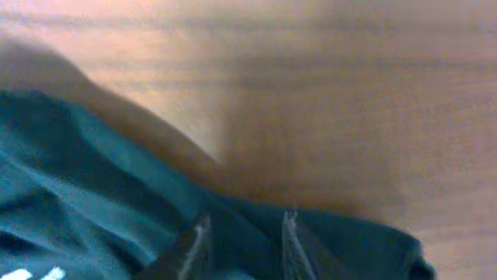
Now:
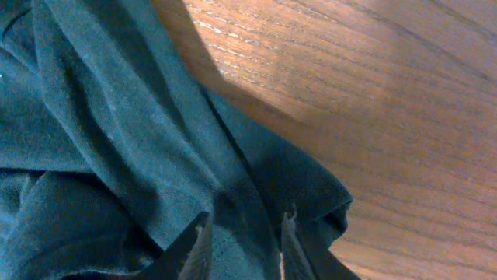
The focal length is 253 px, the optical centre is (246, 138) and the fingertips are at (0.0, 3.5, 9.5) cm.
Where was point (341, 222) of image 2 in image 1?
[426, 269]
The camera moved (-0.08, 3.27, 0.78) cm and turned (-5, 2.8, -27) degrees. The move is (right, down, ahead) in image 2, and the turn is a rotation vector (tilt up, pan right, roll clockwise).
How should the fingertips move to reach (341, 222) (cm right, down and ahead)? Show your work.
Same point in image 1: (426, 269)
Lens distortion: small
With the camera's turn undone = (426, 269) rotated by (5, -2.8, 27) degrees = (333, 298)
Disparity in y = 298 − 222 = 76 px
Pixels from centre = 298 − 138 = 160 px
Depth = (focal length × move down − pixels from centre × move ahead) ÷ disparity = (253 × 3.27 − 160 × 0.78) ÷ 76 = (827.31 − 124.8) ÷ 76 = 702.51 ÷ 76 = 9.2 cm
Right of the camera = (x − centre x) × depth ÷ focal length = (341 − 246) × 9.2 ÷ 253 = 3.5 cm
Down from the camera = (y − centre y) × depth ÷ focal length = (222 − 138) × 9.2 ÷ 253 = 3.1 cm
Offset = (right, down, depth) − fingertips = (3.5, 3.1, 9.2) − (0.0, 3.5, 9.5) = (3.5, -0.4, -0.3) cm
Between the fingers? maybe
